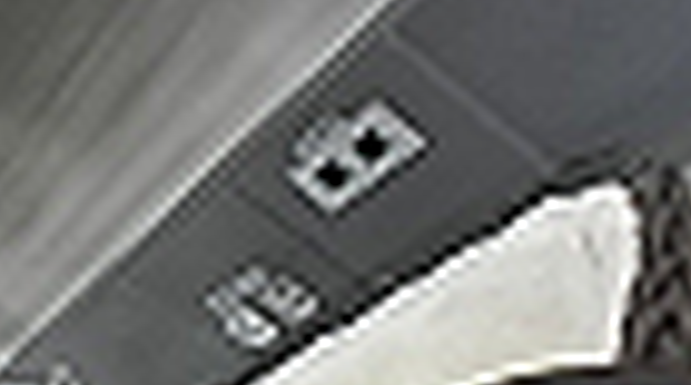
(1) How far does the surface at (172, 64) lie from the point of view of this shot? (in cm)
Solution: approximately 49 centimeters
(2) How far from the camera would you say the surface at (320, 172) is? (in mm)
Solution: approximately 459 millimeters
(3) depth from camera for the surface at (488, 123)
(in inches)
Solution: approximately 17 inches
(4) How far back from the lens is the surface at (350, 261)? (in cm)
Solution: approximately 49 centimeters
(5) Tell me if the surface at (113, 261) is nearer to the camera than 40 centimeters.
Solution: no
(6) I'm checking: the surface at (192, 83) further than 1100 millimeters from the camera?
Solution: no
